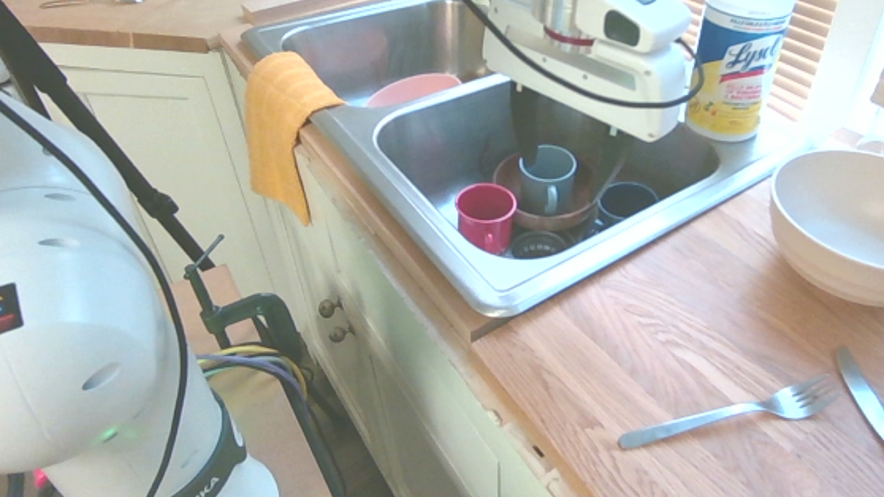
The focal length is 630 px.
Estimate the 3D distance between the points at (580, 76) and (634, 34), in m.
0.077
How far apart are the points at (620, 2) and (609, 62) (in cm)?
5.7
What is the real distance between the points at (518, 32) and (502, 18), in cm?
1.9
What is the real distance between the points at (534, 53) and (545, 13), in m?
0.061
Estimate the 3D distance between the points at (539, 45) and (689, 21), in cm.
13.0
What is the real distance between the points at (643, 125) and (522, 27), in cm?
13.9
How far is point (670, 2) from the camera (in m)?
0.469
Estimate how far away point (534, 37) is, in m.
0.540
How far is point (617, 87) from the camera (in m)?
0.500
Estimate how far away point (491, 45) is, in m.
0.574
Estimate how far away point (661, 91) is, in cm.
46.8
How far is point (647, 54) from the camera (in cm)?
46.0
